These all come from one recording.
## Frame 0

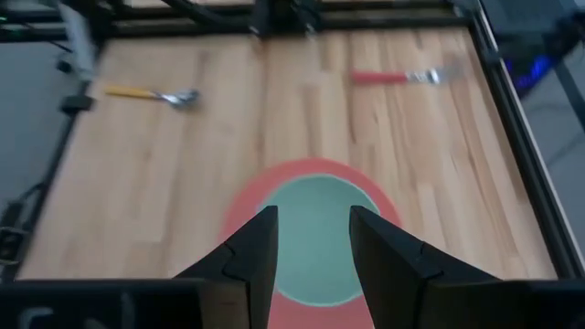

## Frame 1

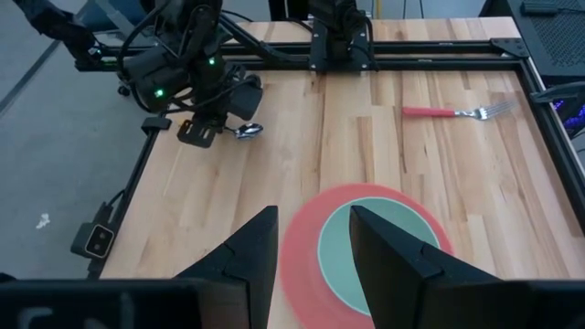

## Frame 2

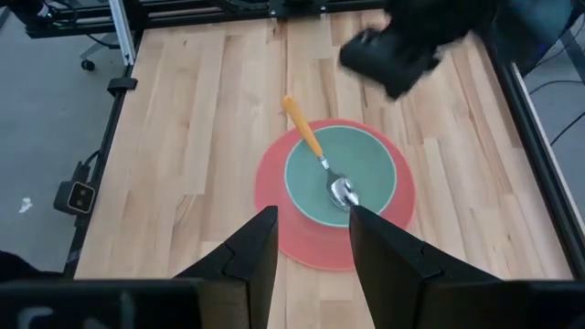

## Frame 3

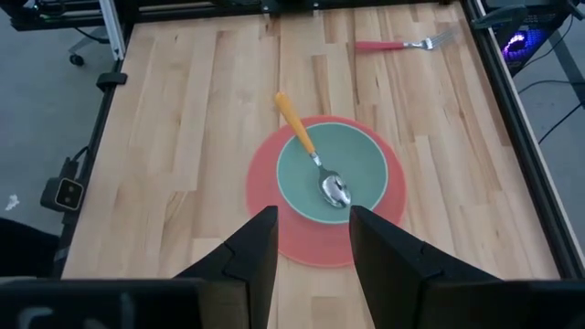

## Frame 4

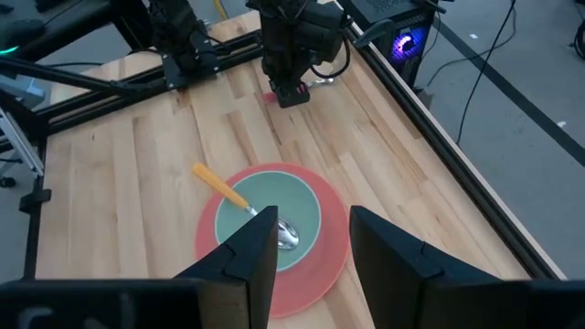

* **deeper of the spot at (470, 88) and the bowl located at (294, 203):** spot at (470, 88)
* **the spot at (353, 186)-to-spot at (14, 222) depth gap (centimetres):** 7.8
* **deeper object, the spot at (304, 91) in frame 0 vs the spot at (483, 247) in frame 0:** spot at (304, 91) in frame 0
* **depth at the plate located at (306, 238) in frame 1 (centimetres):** 45.3
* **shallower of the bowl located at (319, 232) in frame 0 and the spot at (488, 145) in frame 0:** bowl located at (319, 232) in frame 0
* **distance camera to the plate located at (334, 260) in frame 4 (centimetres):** 43.9
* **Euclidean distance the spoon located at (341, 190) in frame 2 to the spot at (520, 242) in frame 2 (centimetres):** 26.5
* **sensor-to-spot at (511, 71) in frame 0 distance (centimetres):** 53.9
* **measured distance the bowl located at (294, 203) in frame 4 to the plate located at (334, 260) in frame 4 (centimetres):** 10.5
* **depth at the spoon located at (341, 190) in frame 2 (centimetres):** 44.1
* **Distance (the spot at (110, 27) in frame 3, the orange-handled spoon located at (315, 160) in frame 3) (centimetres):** 52.0
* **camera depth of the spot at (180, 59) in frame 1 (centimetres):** 38.4
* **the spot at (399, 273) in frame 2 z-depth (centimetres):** 7.0
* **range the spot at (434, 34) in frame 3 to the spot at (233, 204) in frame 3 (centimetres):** 52.1
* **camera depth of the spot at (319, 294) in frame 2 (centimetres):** 41.2
